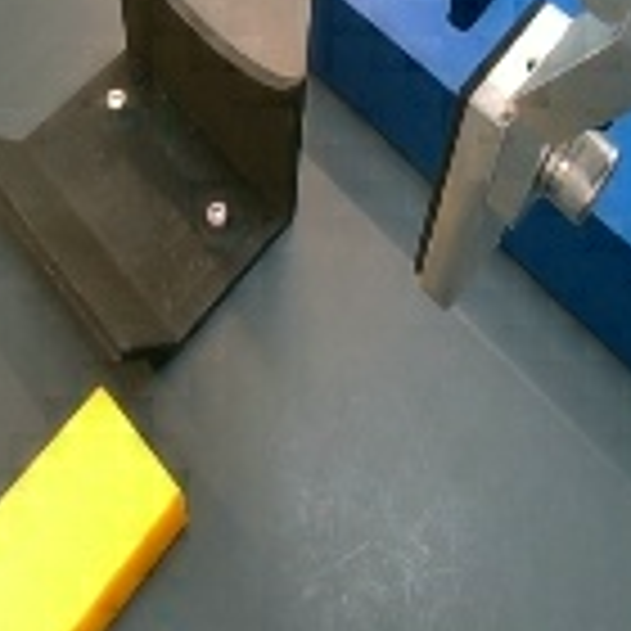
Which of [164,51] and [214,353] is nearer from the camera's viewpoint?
[214,353]

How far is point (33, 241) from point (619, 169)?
0.248 m

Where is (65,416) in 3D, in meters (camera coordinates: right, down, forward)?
(-0.107, 0.033, 0.296)

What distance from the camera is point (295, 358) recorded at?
31.6cm

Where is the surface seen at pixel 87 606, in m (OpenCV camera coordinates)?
(-0.079, 0.075, 0.244)

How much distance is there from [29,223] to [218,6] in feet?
0.535

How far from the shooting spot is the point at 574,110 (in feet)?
0.346

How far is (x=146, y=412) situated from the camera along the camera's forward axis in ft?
0.986

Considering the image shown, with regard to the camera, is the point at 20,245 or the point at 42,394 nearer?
the point at 42,394

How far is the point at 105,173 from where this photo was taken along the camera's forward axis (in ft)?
1.099

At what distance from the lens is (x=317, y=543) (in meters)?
0.289

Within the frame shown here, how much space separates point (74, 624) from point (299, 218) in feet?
0.560

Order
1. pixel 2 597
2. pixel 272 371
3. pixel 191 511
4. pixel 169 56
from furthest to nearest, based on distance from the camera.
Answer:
pixel 169 56, pixel 272 371, pixel 191 511, pixel 2 597

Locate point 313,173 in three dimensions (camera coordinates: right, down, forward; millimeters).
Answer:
(-1, -54, 354)

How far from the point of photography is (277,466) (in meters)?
0.298

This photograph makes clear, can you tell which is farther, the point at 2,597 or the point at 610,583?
the point at 610,583

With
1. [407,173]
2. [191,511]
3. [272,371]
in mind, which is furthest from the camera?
[407,173]

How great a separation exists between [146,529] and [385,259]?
148 millimetres

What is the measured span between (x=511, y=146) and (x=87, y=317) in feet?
0.661

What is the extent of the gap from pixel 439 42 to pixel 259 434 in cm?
15.8

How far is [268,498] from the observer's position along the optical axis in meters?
0.293

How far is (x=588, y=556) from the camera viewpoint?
0.297m

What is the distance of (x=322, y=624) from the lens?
0.277 meters
